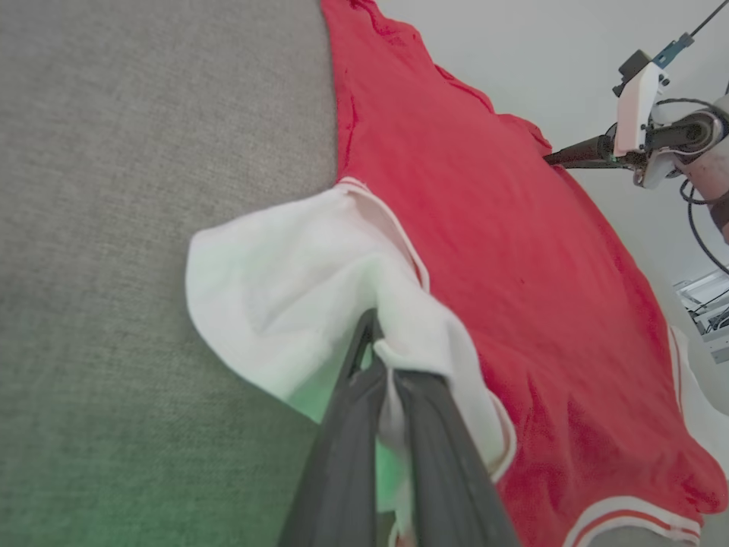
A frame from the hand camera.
[request] Can you estimate how far the pale rack near (721, 299) is from the spot at (585, 466), in meters? Just the number.
[reply] 1.952
[request] Find the distance between the pale rack near (721, 299) and the camera. Report lengths in meters. Just the number.
[reply] 1.500
[request] If I'm looking through this camera, how far away is the spot at (209, 489), in meters? Just the number.
[reply] 0.109
[request] Is the spot at (82, 71) farther from the camera than the spot at (588, 343), or is it the other way around?
[reply] spot at (588, 343)
[request] When you look at this picture and think about how far things are from the camera, which would you say is nearer, the spot at (585, 466) or the spot at (19, 232)?
[reply] spot at (19, 232)
